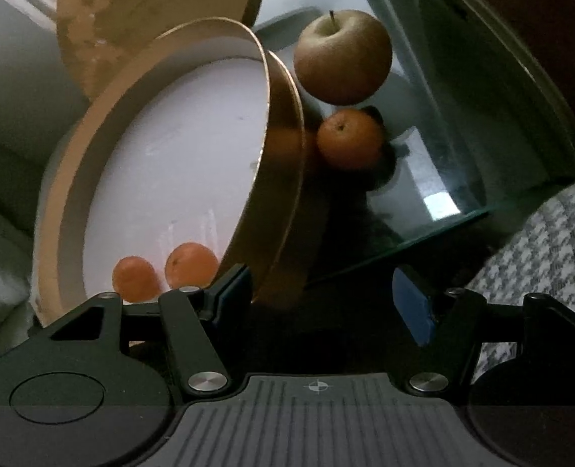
[request] Tell me the distance from the camera to the surface at (238, 182). I need it in inches.
[reply] 12.3 inches.
[request] Need depth of the surface at (190, 46) from the camera. I need it in inches.
[reply] 14.6 inches.
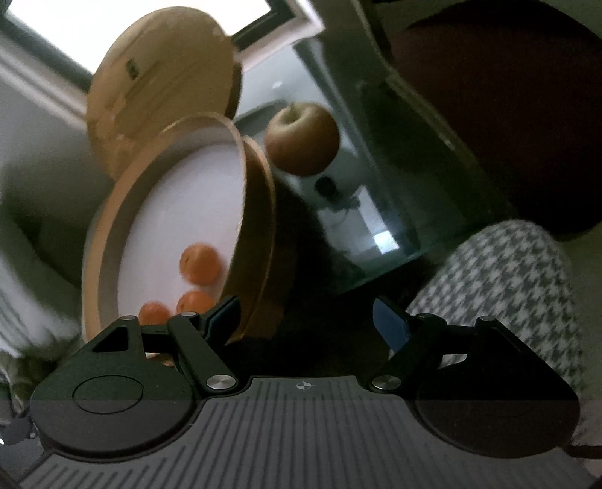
[request] Tell me the distance from the camera to the surface at (193, 374). I need it in inches.
[reply] 2.4 inches.
[request] Need depth of the surface at (186, 305) from the camera. I need it in inches.
[reply] 9.6 inches.
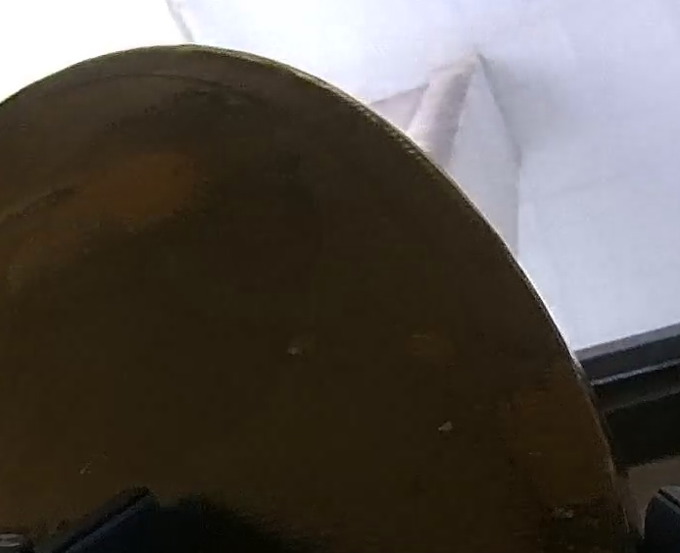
[request] Tell me the distance from the camera to the surface at (41, 125). I need it in inches.
[reply] 7.3 inches.
[request] Need depth of the surface at (135, 232) from the camera. I need it in inches.
[reply] 6.6 inches.
